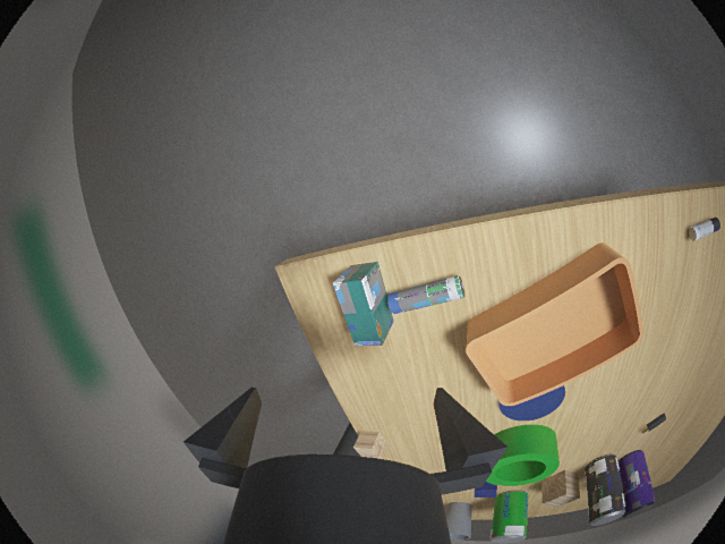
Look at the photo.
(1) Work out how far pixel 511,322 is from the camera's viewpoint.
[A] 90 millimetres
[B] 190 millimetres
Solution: B
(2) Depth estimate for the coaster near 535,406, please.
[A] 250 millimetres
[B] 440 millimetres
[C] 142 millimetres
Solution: A
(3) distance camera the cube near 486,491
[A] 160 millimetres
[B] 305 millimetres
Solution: B
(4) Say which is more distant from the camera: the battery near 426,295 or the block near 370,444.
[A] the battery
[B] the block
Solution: B
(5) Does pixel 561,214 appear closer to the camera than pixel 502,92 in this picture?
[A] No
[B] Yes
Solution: B
